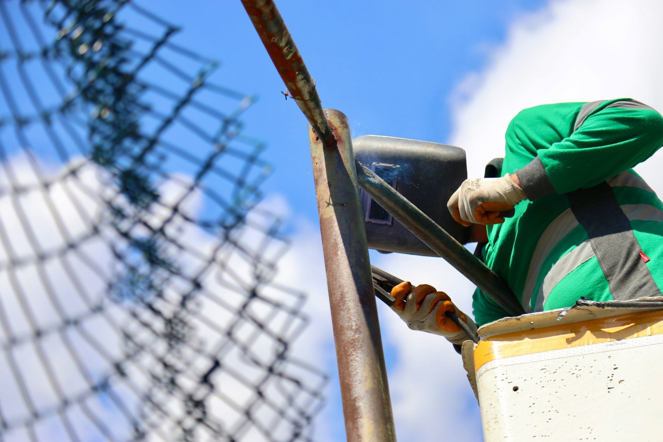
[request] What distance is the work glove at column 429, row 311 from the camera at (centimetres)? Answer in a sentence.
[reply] The z-distance from the camera to the work glove at column 429, row 311 is 238.9 centimetres.
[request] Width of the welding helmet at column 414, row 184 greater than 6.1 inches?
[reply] Yes
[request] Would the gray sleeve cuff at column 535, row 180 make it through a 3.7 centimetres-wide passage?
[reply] No
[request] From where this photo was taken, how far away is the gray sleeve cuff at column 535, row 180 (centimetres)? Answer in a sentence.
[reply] Looking through the camera, the gray sleeve cuff at column 535, row 180 is about 215.7 centimetres away.
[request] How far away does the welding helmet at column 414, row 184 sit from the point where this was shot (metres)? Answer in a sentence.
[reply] Seen from the camera, the welding helmet at column 414, row 184 lies at a depth of 2.521 metres.
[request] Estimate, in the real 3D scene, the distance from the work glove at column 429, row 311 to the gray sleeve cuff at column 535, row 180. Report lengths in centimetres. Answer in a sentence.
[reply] The real-world distance between the work glove at column 429, row 311 and the gray sleeve cuff at column 535, row 180 is approximately 44.8 centimetres.
